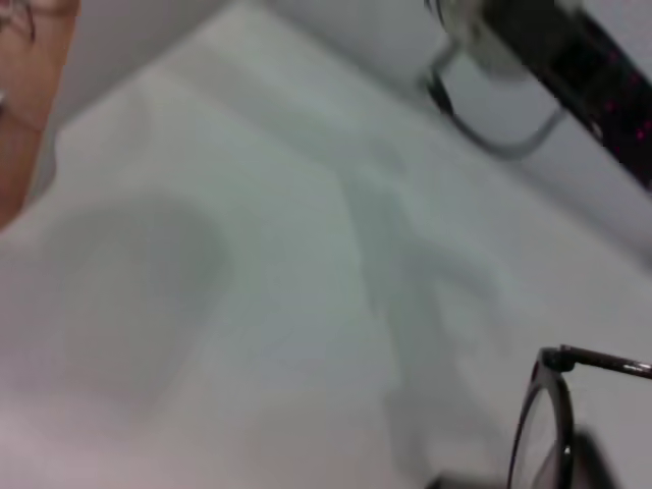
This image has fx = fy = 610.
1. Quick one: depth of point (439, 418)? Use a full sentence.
From the lens, point (439, 418) is about 15.2 in away.
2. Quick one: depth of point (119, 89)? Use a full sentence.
From the lens, point (119, 89) is about 17.5 in away.
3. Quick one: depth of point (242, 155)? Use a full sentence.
From the lens, point (242, 155) is about 18.1 in away.
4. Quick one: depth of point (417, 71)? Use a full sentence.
From the lens, point (417, 71) is about 27.3 in away.
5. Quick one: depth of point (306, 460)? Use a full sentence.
From the lens, point (306, 460) is about 12.6 in away.
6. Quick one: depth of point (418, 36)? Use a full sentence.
From the lens, point (418, 36) is about 26.4 in away.
